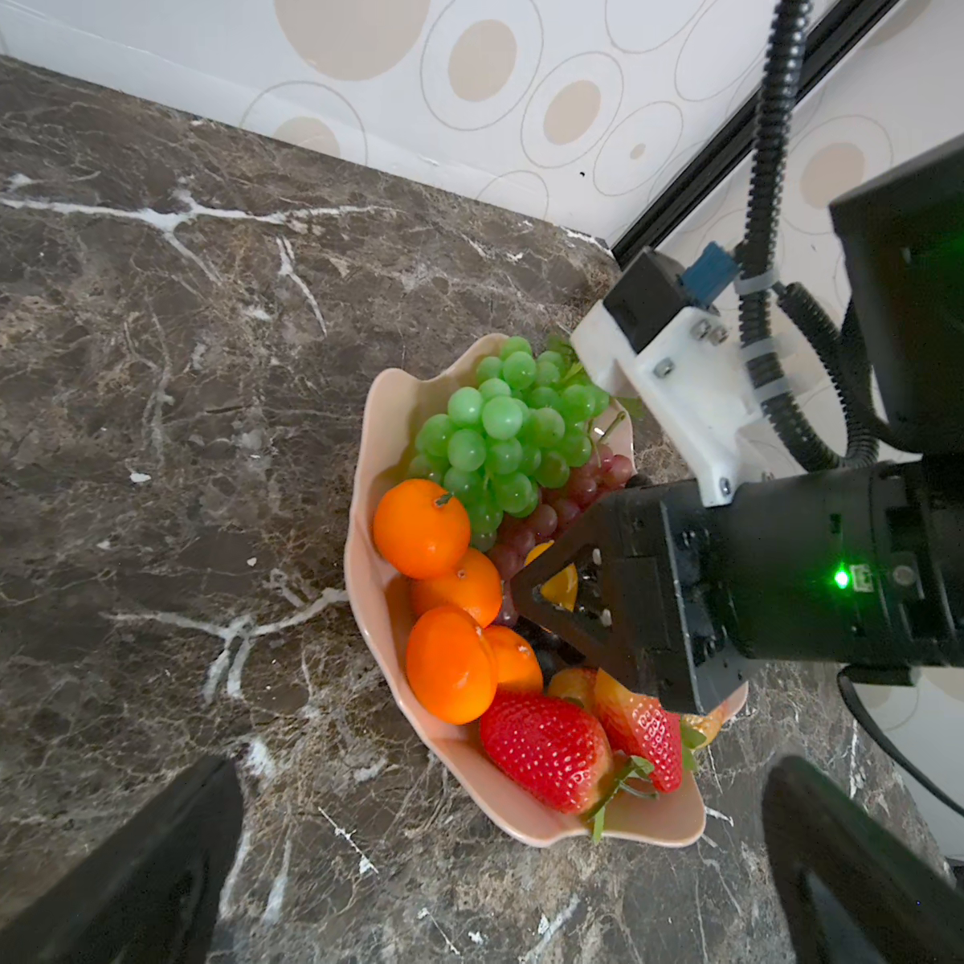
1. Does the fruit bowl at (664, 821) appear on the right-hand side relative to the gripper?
yes
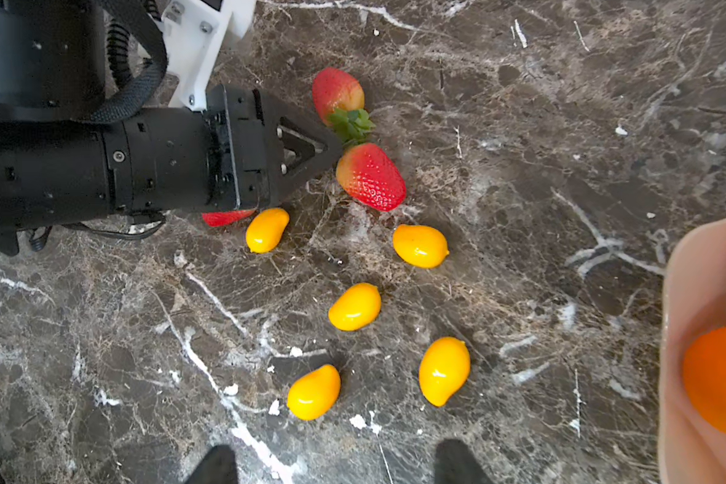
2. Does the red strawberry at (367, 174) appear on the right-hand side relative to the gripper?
yes
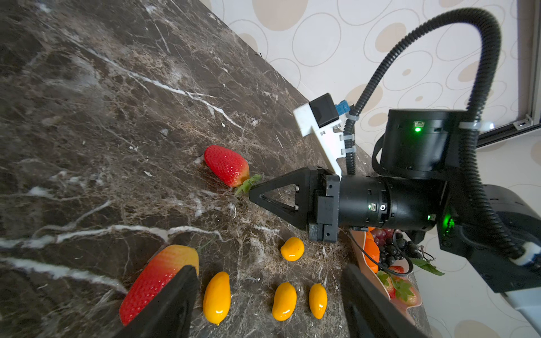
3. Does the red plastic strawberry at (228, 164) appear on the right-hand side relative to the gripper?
no
